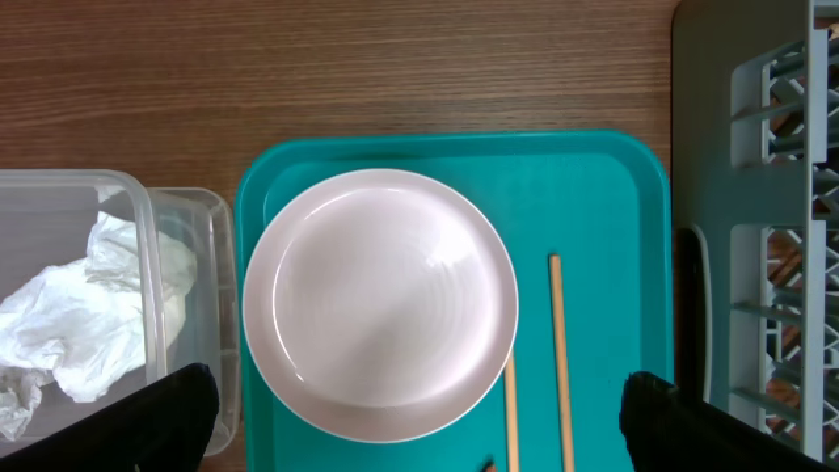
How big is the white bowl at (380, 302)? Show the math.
Actual span ~ 18.6 cm
Edge pixels: (243, 306), (517, 306)
Span in the image = 517 - 243 = 274 px
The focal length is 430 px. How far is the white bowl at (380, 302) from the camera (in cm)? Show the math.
Depth = focal length * actual span / span in the image = 430 * 18.6 / 274 = 29.2 cm
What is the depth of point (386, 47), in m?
0.31
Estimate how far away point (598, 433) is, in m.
0.31
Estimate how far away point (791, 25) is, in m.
0.22
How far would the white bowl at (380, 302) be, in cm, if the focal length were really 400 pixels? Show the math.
Depth = focal length * actual span / span in the image = 400 * 18.6 / 274 = 27.2 cm
